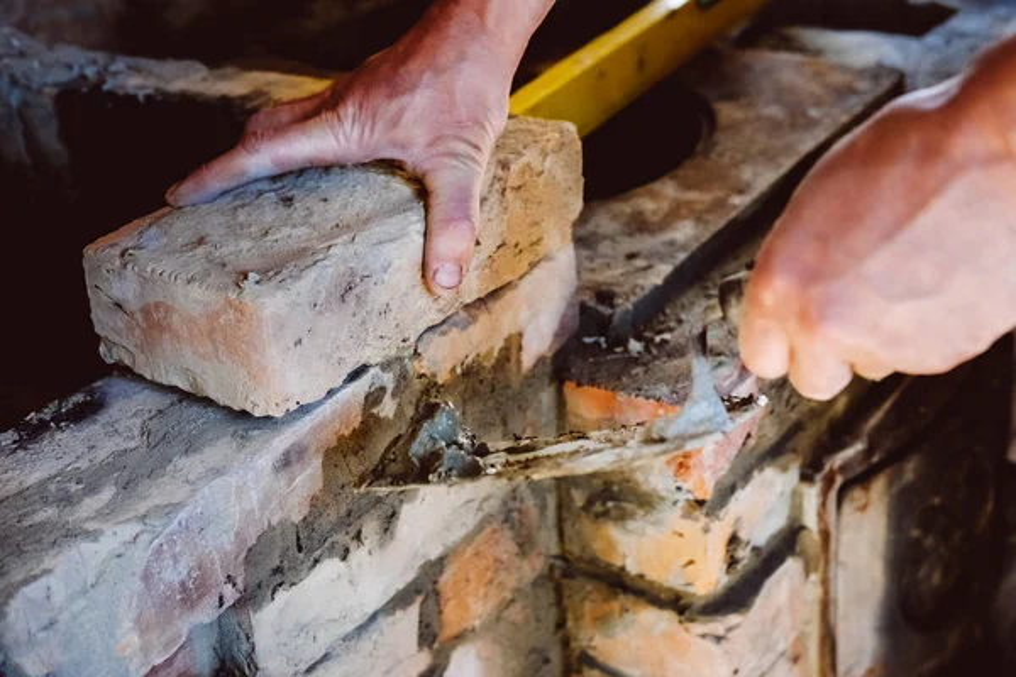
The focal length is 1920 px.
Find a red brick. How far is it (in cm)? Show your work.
Location: (315, 271)
Endpoints: (102, 335), (579, 193)
Apparent size = √((579 - 102)² + (335 - 193)²) = 498 px
Physical size ≈ 23.0 cm
Distance = focal length · physical size / apparent size = 1920 · 23.0 / 498 = 88.7 cm
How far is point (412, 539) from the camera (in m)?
0.964
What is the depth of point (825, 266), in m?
0.813
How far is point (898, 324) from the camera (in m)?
0.811
